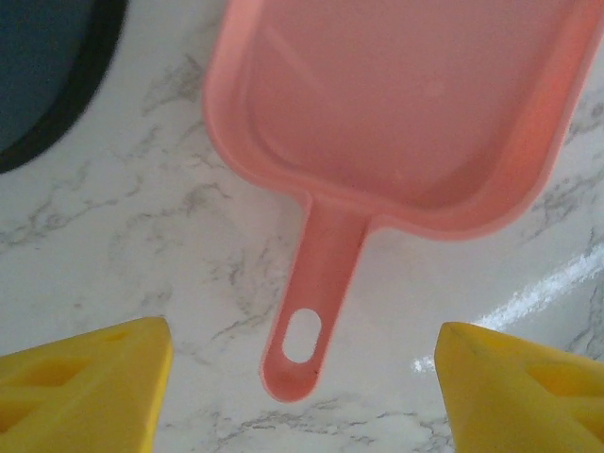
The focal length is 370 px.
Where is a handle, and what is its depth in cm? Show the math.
Position in the image: (334, 233)
Edge pixels: (282, 400), (342, 207)
Size in the image = sqrt((342 - 282)^2 + (400 - 207)^2) = 202 px
Actual size ≈ 8.0 cm
Distance = focal length * actual size / size in the image = 370 * 8.0 / 202 = 14.7 cm
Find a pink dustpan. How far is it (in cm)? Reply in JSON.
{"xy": [411, 115], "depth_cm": 16.5}
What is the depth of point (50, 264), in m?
0.209
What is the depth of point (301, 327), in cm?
19.1
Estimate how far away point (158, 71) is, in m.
0.180
